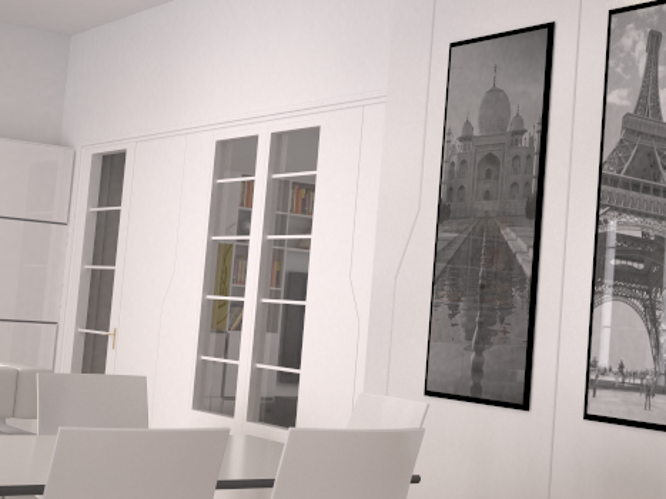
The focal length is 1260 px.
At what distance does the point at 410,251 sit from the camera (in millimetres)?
6511

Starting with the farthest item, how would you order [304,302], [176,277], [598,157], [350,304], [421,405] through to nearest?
[176,277], [304,302], [350,304], [598,157], [421,405]

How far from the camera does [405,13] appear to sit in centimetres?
675

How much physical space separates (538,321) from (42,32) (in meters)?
6.94

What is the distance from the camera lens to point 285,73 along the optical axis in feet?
26.6

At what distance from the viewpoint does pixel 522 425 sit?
566cm

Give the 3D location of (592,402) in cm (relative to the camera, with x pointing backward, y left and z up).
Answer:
(-527, -109, -65)

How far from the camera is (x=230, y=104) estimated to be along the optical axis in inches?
343

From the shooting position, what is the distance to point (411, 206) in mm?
6539

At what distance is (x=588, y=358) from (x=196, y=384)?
13.2 feet

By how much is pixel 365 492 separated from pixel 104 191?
7.50 m

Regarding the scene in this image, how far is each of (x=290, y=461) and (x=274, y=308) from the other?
4413mm

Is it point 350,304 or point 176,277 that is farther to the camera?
point 176,277

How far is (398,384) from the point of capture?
6490 millimetres

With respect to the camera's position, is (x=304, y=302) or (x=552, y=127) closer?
(x=552, y=127)

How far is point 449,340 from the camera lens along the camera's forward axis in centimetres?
614

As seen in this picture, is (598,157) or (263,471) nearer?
(263,471)

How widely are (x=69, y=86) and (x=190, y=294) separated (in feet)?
10.5

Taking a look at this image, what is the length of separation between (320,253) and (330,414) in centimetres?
96

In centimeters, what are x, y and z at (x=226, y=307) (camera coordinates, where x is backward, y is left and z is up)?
(-858, 70, -38)

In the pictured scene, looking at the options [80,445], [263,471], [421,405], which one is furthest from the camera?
[421,405]

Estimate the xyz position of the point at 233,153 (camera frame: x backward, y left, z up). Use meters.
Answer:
(-8.71, 0.67, 0.66)

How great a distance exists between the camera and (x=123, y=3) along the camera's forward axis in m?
9.92
